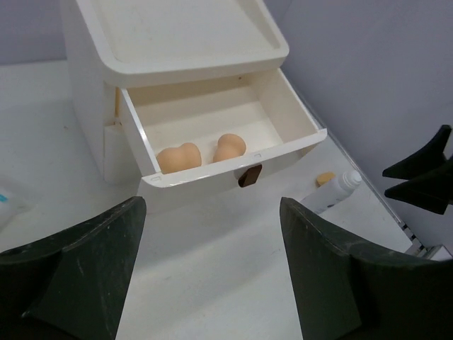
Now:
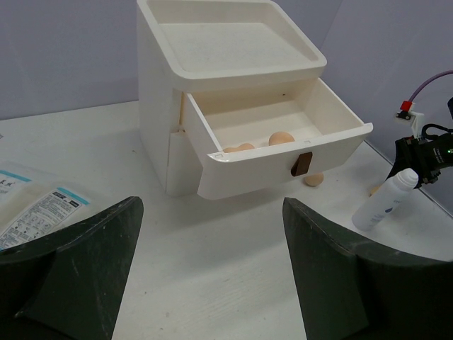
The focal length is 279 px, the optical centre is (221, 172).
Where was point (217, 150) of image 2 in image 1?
[154, 171]
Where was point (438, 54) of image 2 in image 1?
[400, 42]
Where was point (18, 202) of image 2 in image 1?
out of view
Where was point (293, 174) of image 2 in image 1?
[241, 185]
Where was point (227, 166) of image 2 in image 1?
[166, 189]
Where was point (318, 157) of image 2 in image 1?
[268, 168]
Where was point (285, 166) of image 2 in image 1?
[232, 178]
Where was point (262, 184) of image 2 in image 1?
[207, 194]
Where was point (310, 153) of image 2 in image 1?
[259, 165]
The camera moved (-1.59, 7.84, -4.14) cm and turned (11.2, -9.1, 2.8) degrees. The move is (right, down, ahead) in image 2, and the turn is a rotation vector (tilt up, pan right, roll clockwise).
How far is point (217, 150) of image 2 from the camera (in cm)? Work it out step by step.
Same point in image 1: (154, 171)
Lens distortion: small
With the camera's turn undone = (154, 171) rotated by (-11.2, 9.1, -2.8) degrees = (200, 228)
Shift in y = 228 − 150 = 78 px
Pixels from centre = 228 − 172 = 56 px
Depth = (focal length × move down − pixels from centre × move ahead) ÷ shift = (279 × 7.84 − 56 × (-4.14)) ÷ 78 = (2187.36 − (-231.84)) ÷ 78 = 2419.2 ÷ 78 = 31.0 cm
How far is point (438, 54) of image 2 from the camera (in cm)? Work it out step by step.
Same point in image 1: (400, 42)
Lens distortion: small
With the camera's turn undone = (400, 42) rotated by (-11.2, 9.1, -2.8) degrees = (447, 83)
Shift in y = 83 − 54 = 29 px
Pixels from centre = 83 − 172 = -89 px
Depth = (focal length × move down − pixels from centre × move ahead) ÷ shift = (279 × 7.84 − (-89) × (-4.14)) ÷ 29 = (2187.36 − 368.46) ÷ 29 = 1818.9 ÷ 29 = 62.7 cm
